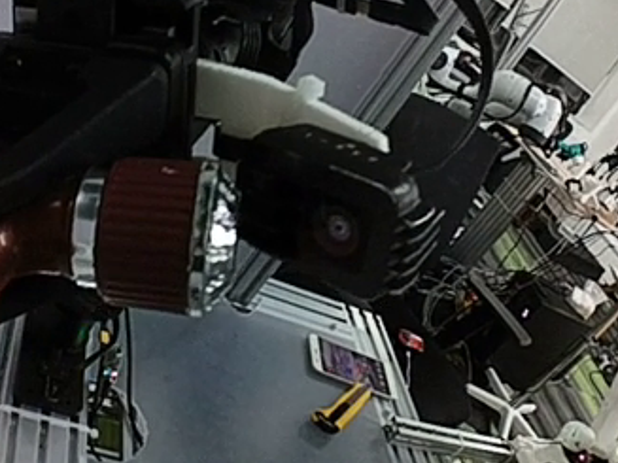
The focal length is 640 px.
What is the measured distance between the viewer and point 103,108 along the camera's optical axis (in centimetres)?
14.9

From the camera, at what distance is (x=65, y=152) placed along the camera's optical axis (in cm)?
14.1

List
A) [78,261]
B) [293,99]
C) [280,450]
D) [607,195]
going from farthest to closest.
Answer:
[607,195] → [280,450] → [293,99] → [78,261]

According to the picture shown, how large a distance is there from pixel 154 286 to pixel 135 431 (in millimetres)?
538

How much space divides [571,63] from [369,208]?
5.448 meters

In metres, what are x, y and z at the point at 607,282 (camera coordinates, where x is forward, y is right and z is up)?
(3.271, 1.633, -0.300)

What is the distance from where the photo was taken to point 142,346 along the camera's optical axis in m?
0.719

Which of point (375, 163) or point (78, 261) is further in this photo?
point (375, 163)

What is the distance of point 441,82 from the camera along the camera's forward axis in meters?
2.008

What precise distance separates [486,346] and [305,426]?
6.812ft

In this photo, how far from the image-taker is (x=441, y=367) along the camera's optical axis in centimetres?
167.1

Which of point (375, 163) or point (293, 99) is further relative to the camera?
point (293, 99)

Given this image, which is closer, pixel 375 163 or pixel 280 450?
pixel 375 163

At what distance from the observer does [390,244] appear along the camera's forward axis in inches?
6.24

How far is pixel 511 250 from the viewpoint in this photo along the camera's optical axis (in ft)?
11.447

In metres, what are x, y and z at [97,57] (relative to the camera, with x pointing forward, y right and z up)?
(0.161, -0.057, 0.046)

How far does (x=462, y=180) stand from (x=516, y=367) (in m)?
1.414

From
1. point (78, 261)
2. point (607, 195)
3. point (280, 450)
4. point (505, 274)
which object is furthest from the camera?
point (505, 274)

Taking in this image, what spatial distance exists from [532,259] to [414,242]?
347.6cm

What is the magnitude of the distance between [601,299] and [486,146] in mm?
1851

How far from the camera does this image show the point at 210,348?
790 millimetres

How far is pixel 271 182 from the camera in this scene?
0.173m

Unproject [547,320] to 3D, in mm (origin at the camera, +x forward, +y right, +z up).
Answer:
(2661, 1034, -396)
